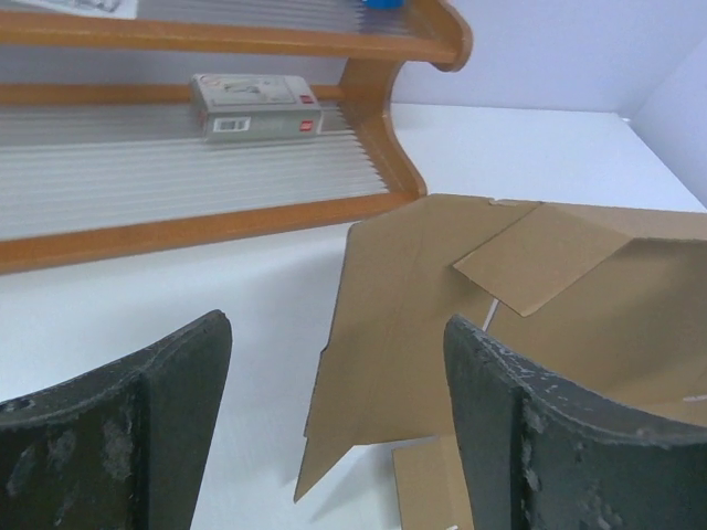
1. Depth of point (584, 345) from the viewer? In m, please.
around 0.325 m
2. Point (270, 424) closer than point (55, 179)? Yes or no?
yes
3. Could you estimate how far point (215, 77) is from the camera? In m, please.
around 0.438 m
4. More than 0.07 m between the camera and point (200, 362)? Yes or no?
yes
5. How far away from the viewer does point (457, 66) sit? In m, please.
around 0.390 m
6. Straight-line distance, point (457, 66) to point (200, 362)? In m, please.
around 0.350 m
